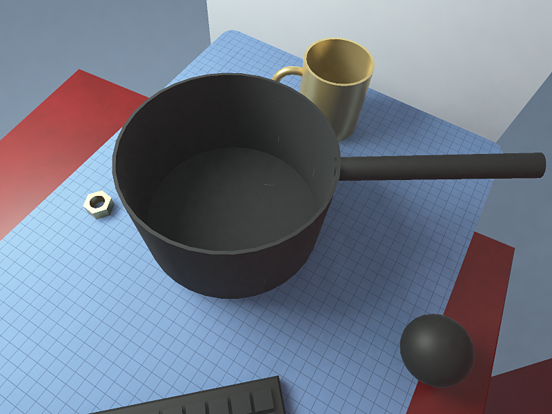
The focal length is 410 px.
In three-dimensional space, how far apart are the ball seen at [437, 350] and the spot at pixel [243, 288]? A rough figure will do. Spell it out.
Seven inches.
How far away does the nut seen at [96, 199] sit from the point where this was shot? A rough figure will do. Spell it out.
Eighteen inches.
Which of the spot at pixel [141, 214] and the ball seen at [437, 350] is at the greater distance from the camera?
The spot at pixel [141, 214].
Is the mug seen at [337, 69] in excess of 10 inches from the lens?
Yes.
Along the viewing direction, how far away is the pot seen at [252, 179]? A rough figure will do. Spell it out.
Nineteen inches.
